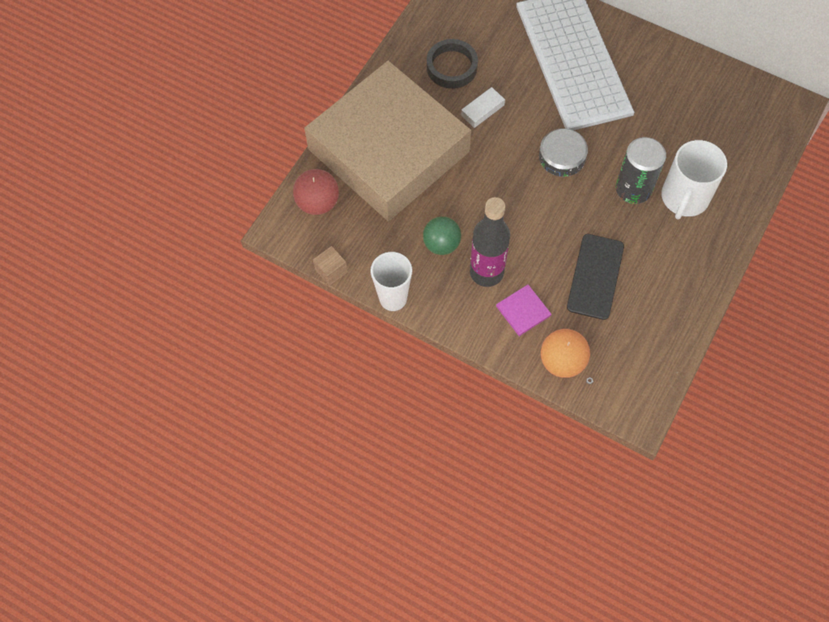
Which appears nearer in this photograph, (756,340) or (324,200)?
(324,200)

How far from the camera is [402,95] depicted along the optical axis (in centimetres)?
186.9

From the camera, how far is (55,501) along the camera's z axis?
2507 millimetres

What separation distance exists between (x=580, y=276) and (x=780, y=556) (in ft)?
3.521

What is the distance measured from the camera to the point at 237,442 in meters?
2.562

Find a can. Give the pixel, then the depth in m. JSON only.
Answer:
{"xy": [563, 152], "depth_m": 1.862}

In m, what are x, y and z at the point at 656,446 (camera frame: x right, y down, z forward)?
(0.390, 0.219, 1.681)

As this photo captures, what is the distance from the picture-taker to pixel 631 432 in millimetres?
1690

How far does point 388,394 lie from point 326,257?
2.917 feet

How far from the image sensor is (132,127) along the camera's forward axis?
2.932 metres

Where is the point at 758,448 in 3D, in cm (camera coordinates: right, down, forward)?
(84.2, 33.6, 254.6)

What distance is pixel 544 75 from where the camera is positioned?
196.8 centimetres

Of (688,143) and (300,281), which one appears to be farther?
(300,281)

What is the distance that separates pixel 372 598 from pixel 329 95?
140.4 cm

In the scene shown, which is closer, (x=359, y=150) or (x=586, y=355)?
(x=586, y=355)

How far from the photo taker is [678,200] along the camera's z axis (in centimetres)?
181.3

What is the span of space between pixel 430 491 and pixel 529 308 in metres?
0.873

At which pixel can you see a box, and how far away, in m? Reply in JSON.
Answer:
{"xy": [388, 139], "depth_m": 1.832}

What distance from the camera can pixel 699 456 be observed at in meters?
2.539
